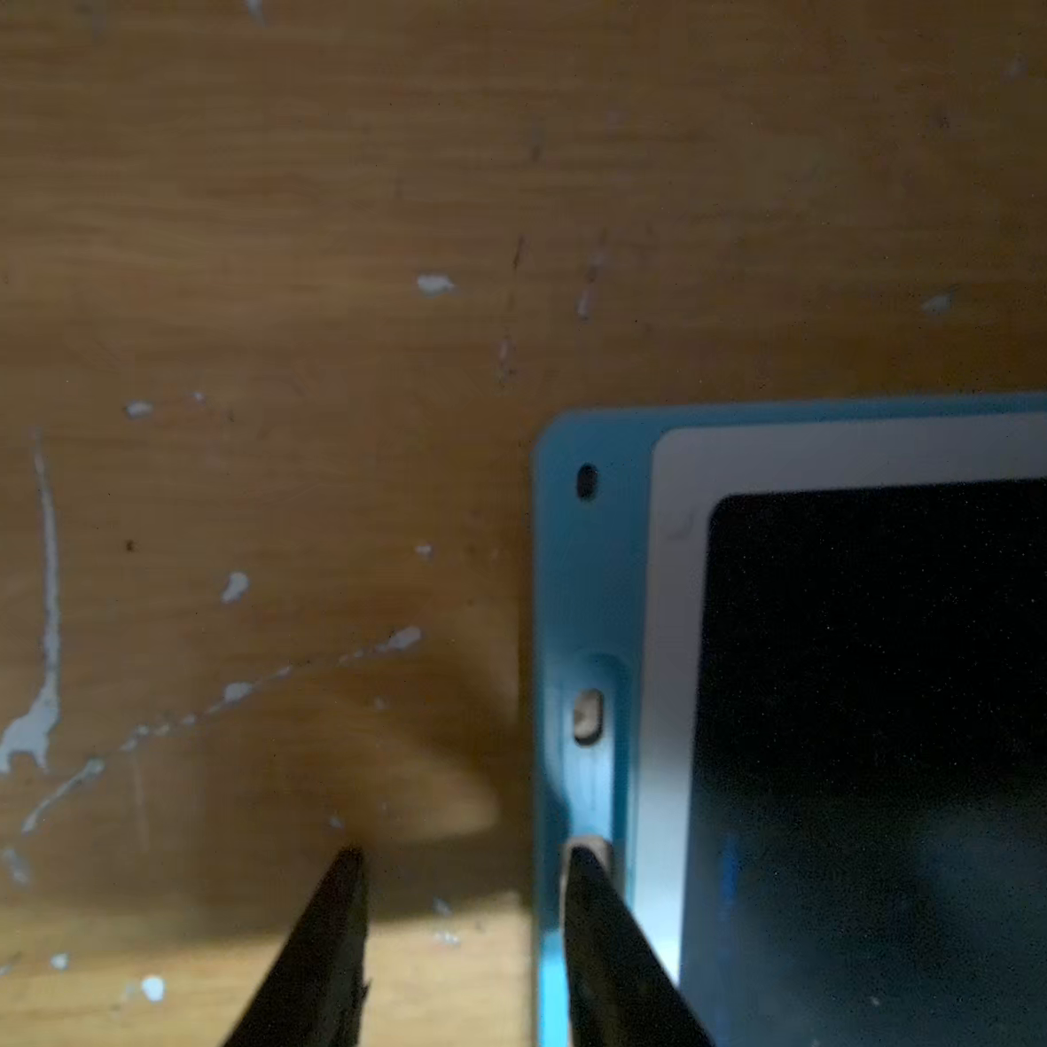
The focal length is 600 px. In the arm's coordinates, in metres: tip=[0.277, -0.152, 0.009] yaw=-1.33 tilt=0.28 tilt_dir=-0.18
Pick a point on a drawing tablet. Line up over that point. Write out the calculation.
Drawing tablet: at (917, 691)
Where the gripper would land: (448, 860)
Offset right in the image ≈ 0.073 m
Offset up in the image ≈ 0.026 m
Image right, in the arm's axes = (cos(yaw), sin(yaw)) = (cos(-1.33), sin(-1.33)) = (0.238, -0.971)
Image up, in the arm's axes = (-sin(yaw), cos(yaw)) = (0.971, 0.238)
Move = offset right * image right + offset up * image up = 0.073 * (0.238, -0.971) + 0.026 * (0.971, 0.238) = (0.043, -0.065) m
Goal = tip + move = (0.277, -0.152) + (0.043, -0.065) = (0.320, -0.217) m
Distance to move = sqrt(0.043^2 + (-0.065)^2) = 0.078 m
Lined up already (within 0.02 m)? 0.078 >= 0.02, so no
